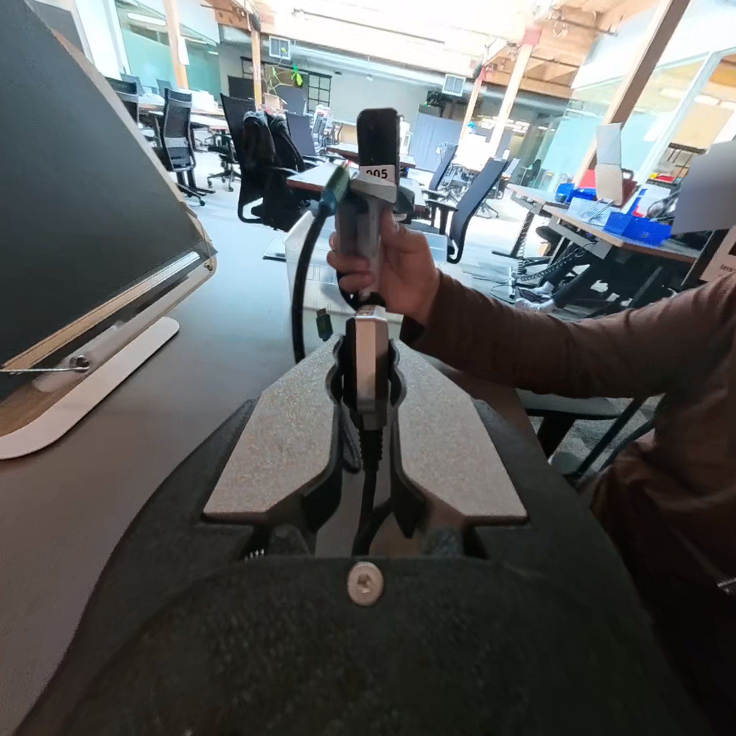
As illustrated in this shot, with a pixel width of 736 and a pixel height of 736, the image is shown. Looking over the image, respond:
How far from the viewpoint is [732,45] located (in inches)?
128.46

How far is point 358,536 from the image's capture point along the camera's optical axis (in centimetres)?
19.7

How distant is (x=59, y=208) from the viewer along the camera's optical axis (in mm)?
227

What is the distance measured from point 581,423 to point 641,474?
4.799ft

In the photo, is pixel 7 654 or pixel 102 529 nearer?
pixel 7 654

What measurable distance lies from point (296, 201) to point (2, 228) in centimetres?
210.0

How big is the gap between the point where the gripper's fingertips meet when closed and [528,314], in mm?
334

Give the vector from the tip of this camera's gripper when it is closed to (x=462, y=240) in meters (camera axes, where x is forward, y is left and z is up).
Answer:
(1.951, -0.644, 0.853)

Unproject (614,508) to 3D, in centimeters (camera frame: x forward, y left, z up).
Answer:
(37.7, -30.0, -17.2)

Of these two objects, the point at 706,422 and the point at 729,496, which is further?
the point at 706,422

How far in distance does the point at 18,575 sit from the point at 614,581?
0.988 ft

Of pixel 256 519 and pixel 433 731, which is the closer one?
pixel 433 731

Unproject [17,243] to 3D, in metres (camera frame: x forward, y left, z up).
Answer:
(0.196, 0.223, 0.079)

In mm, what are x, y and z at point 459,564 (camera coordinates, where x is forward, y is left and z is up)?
(52, -16, -33)

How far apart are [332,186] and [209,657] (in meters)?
0.229

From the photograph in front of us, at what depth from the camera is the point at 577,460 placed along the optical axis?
53.16 inches

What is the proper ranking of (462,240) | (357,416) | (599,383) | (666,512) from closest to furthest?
(357,416), (666,512), (599,383), (462,240)

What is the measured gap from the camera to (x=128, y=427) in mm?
279

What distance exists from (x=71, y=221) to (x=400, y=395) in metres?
0.293

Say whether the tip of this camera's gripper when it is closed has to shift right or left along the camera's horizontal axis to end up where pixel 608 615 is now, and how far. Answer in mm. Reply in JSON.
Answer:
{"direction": "right", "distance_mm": 39}

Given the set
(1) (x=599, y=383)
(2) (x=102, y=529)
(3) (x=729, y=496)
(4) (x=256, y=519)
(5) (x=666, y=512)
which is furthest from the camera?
(1) (x=599, y=383)

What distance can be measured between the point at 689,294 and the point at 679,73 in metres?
5.985

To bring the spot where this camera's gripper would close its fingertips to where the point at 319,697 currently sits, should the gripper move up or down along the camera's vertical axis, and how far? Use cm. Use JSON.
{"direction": "down", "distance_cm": 5.7}

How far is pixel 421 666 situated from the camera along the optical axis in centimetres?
4.2

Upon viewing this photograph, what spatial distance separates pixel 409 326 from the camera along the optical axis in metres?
0.390

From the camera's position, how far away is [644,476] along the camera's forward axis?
1.198ft

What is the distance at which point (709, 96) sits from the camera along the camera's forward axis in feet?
11.959
